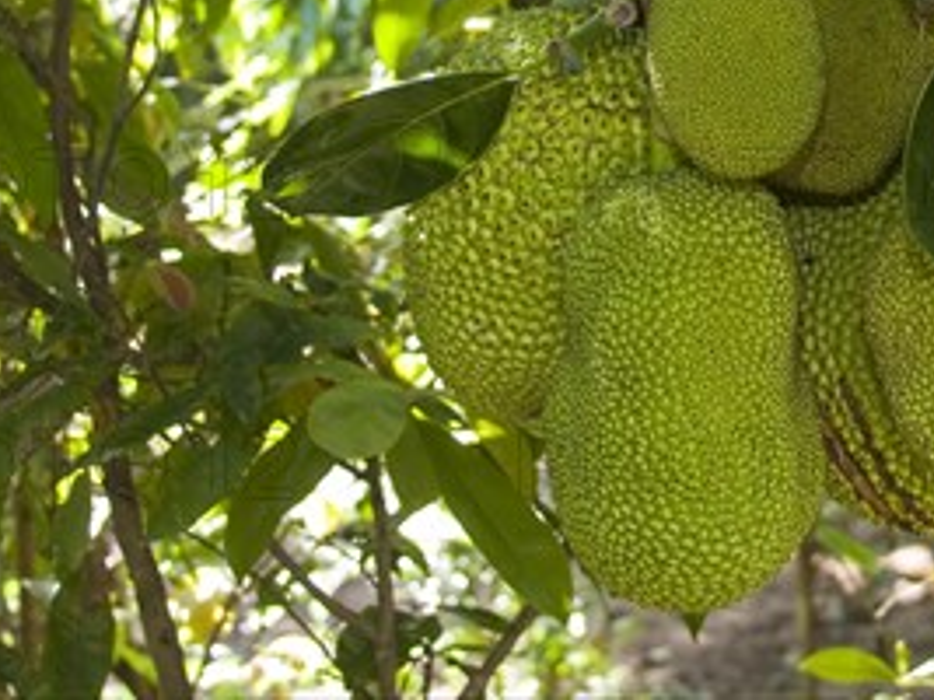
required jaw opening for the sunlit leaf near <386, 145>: 6 cm
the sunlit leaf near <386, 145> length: 13 cm
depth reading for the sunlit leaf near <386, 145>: 186 cm
